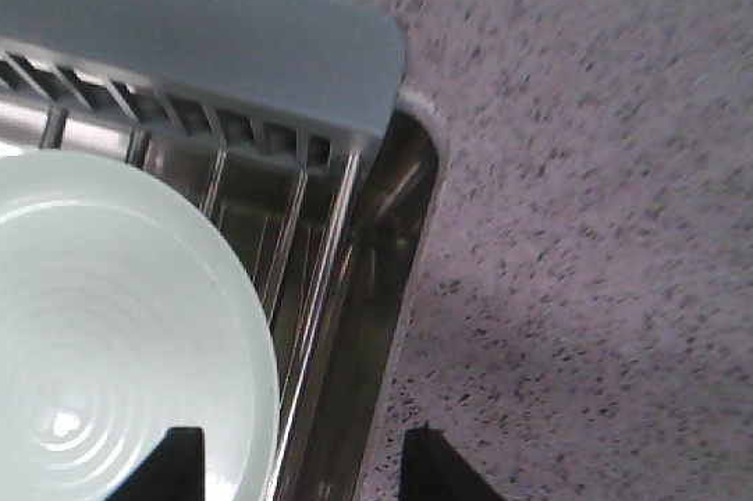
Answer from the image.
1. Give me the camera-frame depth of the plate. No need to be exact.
26 centimeters
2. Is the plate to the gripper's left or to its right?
Left
